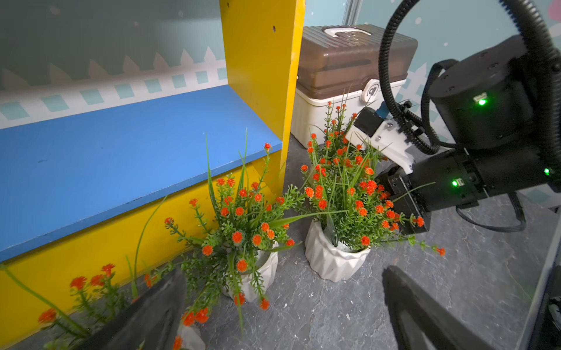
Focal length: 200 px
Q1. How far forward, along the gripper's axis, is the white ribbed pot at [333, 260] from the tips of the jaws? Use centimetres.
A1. About 12.6 cm along the axis.

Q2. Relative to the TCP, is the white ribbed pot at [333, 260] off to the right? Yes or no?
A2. Yes

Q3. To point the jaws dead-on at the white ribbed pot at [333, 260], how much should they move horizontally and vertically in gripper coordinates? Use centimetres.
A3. It's 7.0 cm right and 13.9 cm down in the gripper's frame.

